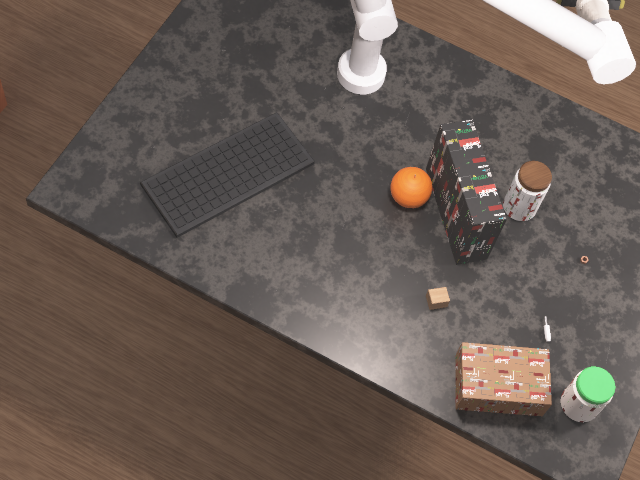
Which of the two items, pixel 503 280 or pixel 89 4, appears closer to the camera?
pixel 503 280

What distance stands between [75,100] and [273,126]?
92.9 cm

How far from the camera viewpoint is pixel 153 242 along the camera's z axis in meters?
2.015

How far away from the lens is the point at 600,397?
6.043 ft

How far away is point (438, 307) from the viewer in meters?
1.998

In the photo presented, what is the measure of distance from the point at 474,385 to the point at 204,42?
2.879 ft

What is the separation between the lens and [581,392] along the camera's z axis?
6.052ft

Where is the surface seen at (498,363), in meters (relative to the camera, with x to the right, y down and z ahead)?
(0.302, 0.209, 1.898)

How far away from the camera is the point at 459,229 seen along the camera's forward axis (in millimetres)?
1993

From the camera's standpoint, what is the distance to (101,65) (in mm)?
2936

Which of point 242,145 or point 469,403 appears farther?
point 242,145

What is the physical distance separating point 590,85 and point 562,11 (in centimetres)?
124.0

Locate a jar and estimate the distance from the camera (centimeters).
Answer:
[587,394], 184.2 centimeters

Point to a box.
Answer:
[465,192]

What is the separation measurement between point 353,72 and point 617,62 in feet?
1.762

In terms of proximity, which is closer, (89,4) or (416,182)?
(416,182)

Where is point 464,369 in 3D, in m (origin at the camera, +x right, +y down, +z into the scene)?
(0.243, 0.218, 1.888)

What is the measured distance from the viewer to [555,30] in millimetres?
1854

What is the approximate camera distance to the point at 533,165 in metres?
2.016
